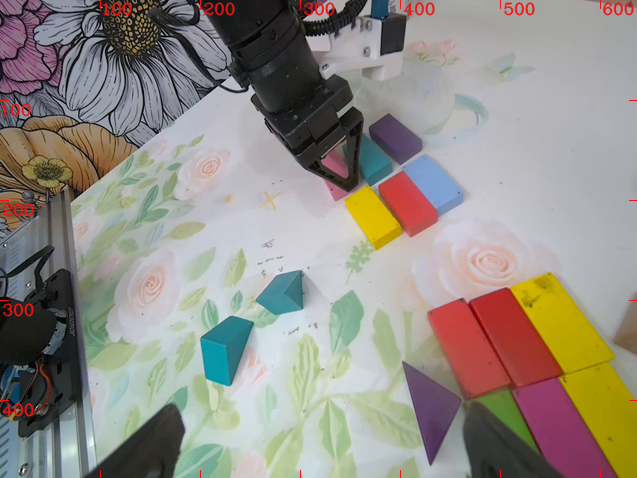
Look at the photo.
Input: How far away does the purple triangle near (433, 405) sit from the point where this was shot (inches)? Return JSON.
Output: {"value_in": 7.3}
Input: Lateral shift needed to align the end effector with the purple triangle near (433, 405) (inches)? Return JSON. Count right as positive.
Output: {"right_in": 2.7}
